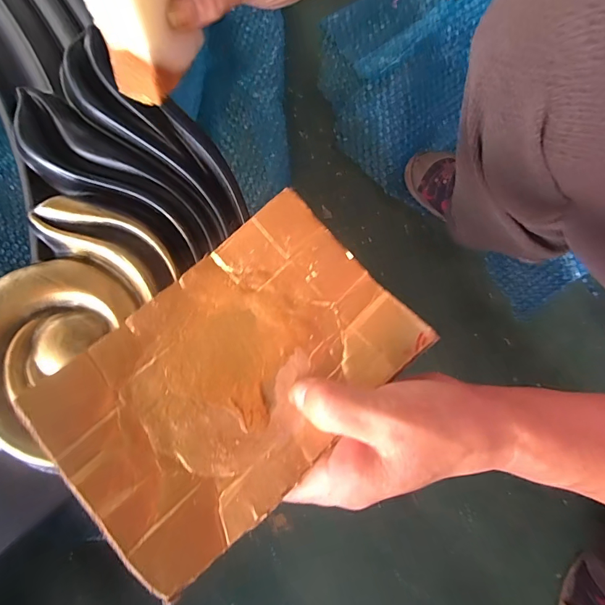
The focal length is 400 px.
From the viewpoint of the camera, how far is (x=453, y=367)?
0.553 m

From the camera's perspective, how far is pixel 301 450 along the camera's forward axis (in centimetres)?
19.5

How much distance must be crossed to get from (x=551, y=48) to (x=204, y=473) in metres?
0.285

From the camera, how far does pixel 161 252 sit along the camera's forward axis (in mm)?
253

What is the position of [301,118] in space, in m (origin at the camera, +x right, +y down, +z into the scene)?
(-0.003, -0.287, 0.611)

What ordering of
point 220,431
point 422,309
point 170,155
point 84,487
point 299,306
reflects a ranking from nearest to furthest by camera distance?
point 84,487 < point 220,431 < point 299,306 < point 170,155 < point 422,309

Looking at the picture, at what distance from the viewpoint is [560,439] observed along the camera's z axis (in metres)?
0.200

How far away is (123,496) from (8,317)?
13.1cm

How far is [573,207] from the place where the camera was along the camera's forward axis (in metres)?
0.311

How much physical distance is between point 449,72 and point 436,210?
212mm

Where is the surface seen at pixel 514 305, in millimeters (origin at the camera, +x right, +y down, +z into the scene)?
(286, 3, 568)

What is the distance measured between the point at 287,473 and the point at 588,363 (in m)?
0.536

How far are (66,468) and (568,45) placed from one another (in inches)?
12.63

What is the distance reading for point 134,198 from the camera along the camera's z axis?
0.258 metres

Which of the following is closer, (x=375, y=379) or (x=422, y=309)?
(x=375, y=379)

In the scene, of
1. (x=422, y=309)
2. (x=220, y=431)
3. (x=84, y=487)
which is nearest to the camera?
(x=84, y=487)

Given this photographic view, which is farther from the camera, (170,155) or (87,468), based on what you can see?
(170,155)

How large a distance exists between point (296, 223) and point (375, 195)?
40.6 centimetres

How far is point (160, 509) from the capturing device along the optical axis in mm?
174

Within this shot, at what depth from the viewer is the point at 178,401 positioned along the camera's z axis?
0.630ft

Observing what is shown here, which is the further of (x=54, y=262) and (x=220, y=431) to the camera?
(x=54, y=262)

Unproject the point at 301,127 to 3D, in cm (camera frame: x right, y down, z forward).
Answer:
(-0.3, -27.2, 60.9)

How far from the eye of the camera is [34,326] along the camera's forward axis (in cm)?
22.6
